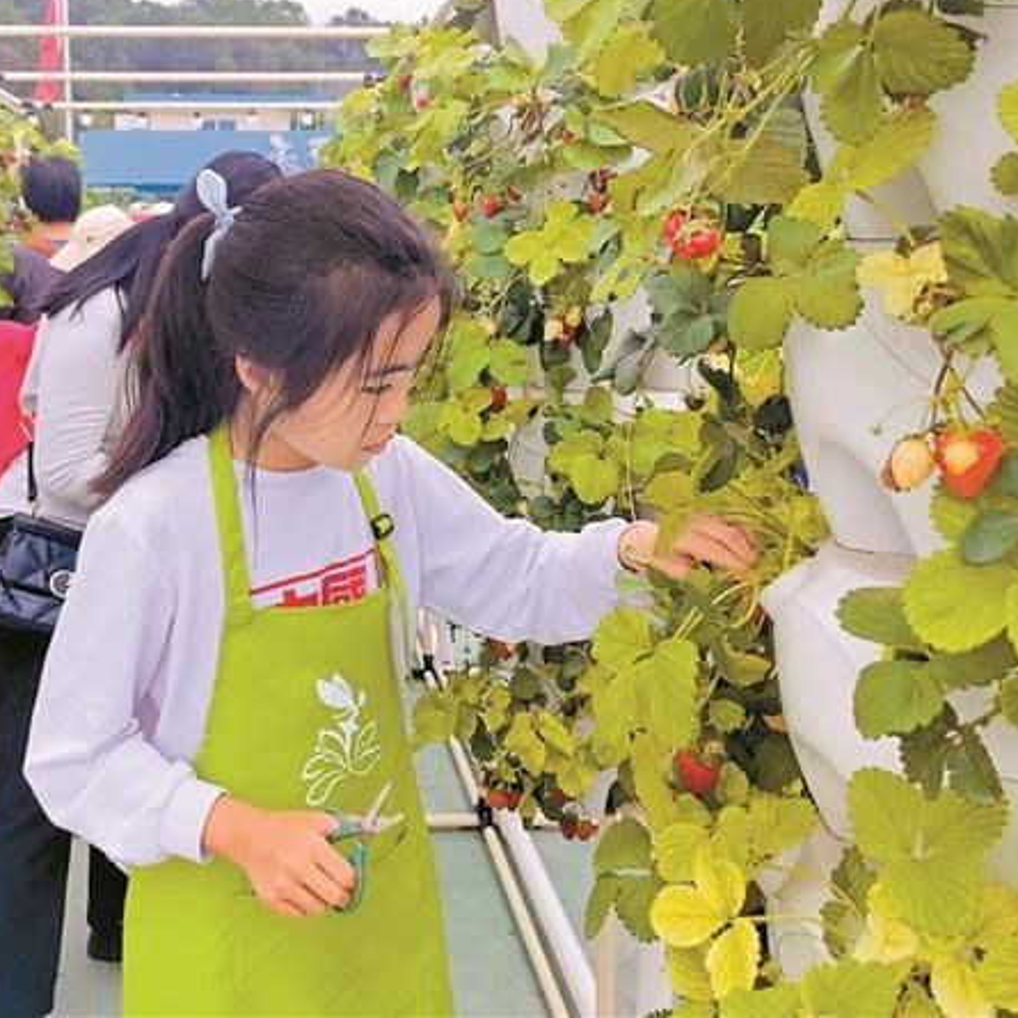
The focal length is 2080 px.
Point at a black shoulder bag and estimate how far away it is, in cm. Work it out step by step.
Pixel: (30, 570)
Endpoints: (21, 632), (33, 442)
Size in pixels = √((33 − 21)² + (632 − 442)²) = 190 px
Actual size ≈ 24.8 cm
Depth = focal length × actual size ÷ size in pixels = 2080 × 24.8 ÷ 190 = 271.5 cm
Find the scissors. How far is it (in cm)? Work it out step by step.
Pixel: (362, 838)
Endpoints: (344, 913), (387, 781)
Size in pixels = √((387 − 344)² + (913 − 781)²) = 139 px
Actual size ≈ 13.0 cm
Depth = focal length × actual size ÷ size in pixels = 2080 × 13.0 ÷ 139 = 194.5 cm
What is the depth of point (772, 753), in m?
1.631
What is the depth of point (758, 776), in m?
1.634
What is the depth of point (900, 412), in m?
1.421
